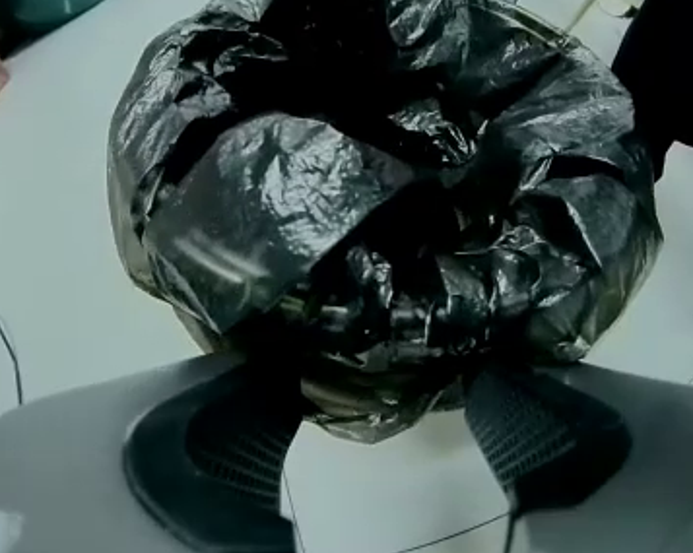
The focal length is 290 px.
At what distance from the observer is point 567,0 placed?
84.1 centimetres

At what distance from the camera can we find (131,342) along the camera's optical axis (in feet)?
1.18

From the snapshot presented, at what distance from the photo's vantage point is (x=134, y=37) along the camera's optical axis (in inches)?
26.12

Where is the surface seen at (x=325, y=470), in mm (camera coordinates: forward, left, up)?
(323, 27, -223)

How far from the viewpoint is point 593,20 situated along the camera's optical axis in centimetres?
75.2

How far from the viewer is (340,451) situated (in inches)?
12.96

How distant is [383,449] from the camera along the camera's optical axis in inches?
12.90

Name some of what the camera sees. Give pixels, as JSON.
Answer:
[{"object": "bag", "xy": [377, 202]}]

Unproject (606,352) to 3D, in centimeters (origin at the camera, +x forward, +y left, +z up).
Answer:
(33.5, -36.3, -13.0)

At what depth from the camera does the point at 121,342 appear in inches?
14.10

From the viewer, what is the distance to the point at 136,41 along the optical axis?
25.60 inches
